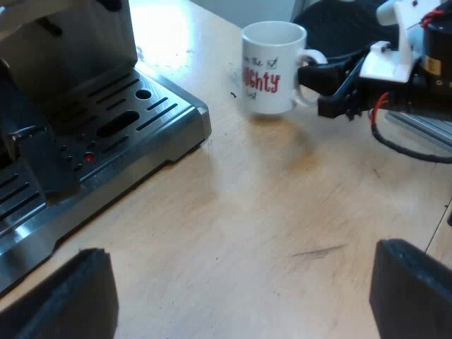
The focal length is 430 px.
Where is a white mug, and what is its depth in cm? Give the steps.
Pixel: (263, 79)
Edges: (283, 21), (285, 110)
Span in the image = √((285 - 283)² + (110 - 21)²) = 89 px
Physical span ≈ 11.4 cm
Depth = focal length × physical span / span in the image = 430 × 11.4 / 89 = 55.1 cm
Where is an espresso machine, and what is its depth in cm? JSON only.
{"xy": [90, 123], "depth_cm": 46.5}
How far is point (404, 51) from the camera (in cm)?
41.2
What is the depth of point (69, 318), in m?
0.090
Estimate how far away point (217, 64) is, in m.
0.676
